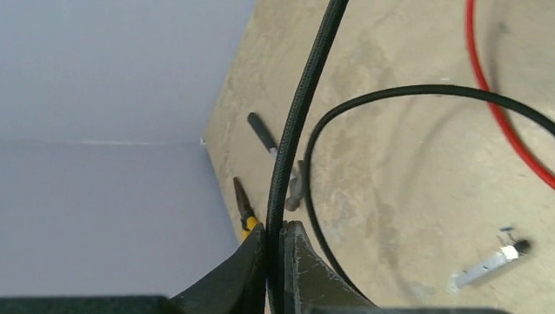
Input: What distance separates the surface at [26, 137] from the surface at [158, 103]? Measure in centimetres. A rough figure will do. Just the number.
Output: 21
Input: How far back from the lens is the surface at [215, 290]? Measure in centimetres. A rough figure will do. Just the number.
Output: 8
Input: Need depth of the surface at [158, 103] from the camera. Measure in centimetres. A rough figure will do. Just the number.
Output: 66
Input: How far away does the surface at [26, 137] sit from the point where this was shot? Measure in centimetres. A rough figure will do. Just the number.
Output: 63
Input: Farther one, the surface at [451, 30] or the surface at [538, 178]?
Output: surface at [451, 30]
Input: I want to know how far the surface at [412, 157] is from the camera. Measure in centimetres. A rough figure will do. Just the number.
Output: 32
